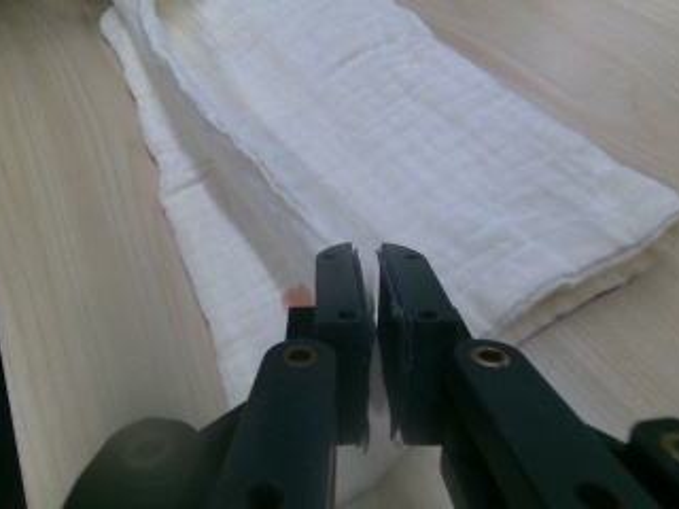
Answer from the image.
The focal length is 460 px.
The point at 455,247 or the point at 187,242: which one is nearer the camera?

The point at 455,247 sits closer.

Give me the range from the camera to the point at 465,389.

The point at 465,389 sits about 2.5 inches away.

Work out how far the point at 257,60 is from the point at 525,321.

Just about 6.5 inches.

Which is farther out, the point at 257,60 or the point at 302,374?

The point at 257,60 is the farther one.

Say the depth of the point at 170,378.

Close to 5.5 inches.

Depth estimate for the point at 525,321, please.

The point at 525,321 sits about 4.7 inches away.

